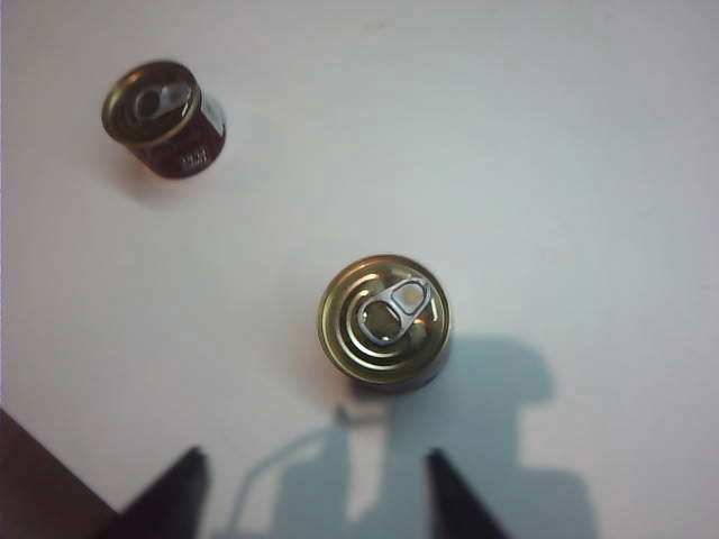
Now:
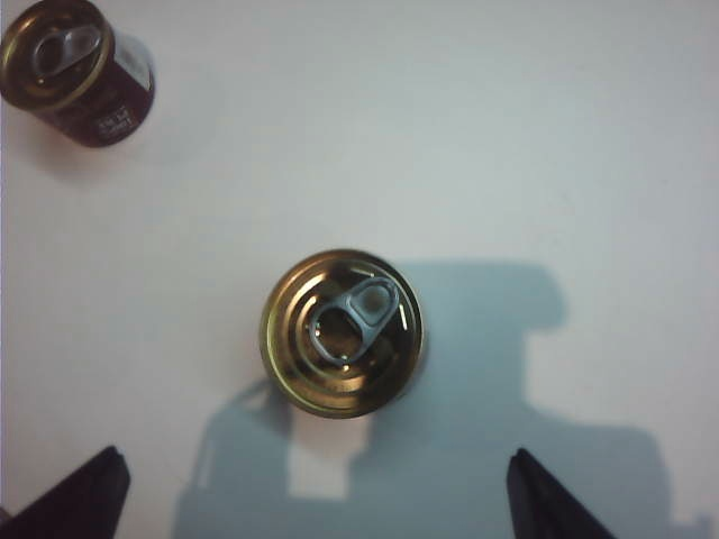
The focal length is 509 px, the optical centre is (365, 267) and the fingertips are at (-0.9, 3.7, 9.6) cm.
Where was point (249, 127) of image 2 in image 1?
[305, 166]
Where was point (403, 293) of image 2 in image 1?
[434, 290]
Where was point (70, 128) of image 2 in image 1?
[157, 162]
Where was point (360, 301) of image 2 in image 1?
[399, 295]
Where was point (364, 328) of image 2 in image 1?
[402, 316]
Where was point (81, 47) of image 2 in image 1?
[175, 99]
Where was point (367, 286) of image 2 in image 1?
[406, 284]
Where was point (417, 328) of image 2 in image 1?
[445, 317]
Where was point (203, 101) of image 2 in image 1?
[267, 145]
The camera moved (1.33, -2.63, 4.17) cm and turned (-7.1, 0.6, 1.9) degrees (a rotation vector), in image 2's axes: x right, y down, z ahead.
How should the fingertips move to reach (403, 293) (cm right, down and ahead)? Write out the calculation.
Match in image 1: (434, 290)
Lens distortion: small
With the camera's turn undone = (434, 290) rotated by (7.1, -0.6, -1.9) degrees = (428, 225)
Parallax in y = 225 - 293 = -68 px
Pixels from centre = 225 - 267 = -42 px
Depth = (focal length * move down - pixels from centre * move ahead) / parallax = (509 * (-2.63) - (-42) * 4.17) / (-68) = (-1338.67 - (-175.14)) / (-68) = -1163.53 / (-68) = 17.1 cm
Right of the camera = (x - centre x) * depth / focal length = (403 - 365) * 17.1 / 509 = 1.3 cm
Down from the camera = (y - centre y) * depth / focal length = (293 - 267) * 17.1 / 509 = 0.9 cm
Offset = (right, down, depth) - fingertips = (1.3, 0.9, 17.1) - (-0.9, 3.7, 9.6) = (2.2, -2.8, 7.5) cm
Between the fingers? no
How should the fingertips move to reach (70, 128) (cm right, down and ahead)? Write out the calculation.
Match in image 1: (157, 162)
Lens distortion: small
With the camera's turn undone = (157, 162) rotated by (7.1, -0.6, -1.9) degrees = (139, 101)
Parallax in x = 139 - 70 = 69 px
Pixels from centre = 139 - 365 = -226 px
Depth = (focal length * move right - pixels from centre * move ahead) / parallax = (509 * 1.33 - (-226) * 4.17) / 69 = (676.97 - (-942.42)) / 69 = 1619.39 / 69 = 23.5 cm
Right of the camera = (x - centre x) * depth / focal length = (70 - 365) * 23.5 / 509 = -13.6 cm
Down from the camera = (y - centre y) * depth / focal length = (128 - 267) * 23.5 / 509 = -6.4 cm
Offset = (right, down, depth) - fingertips = (-13.6, -6.4, 23.5) - (-0.9, 3.7, 9.6) = (-12.7, -10.1, 13.9) cm
Between the fingers? no
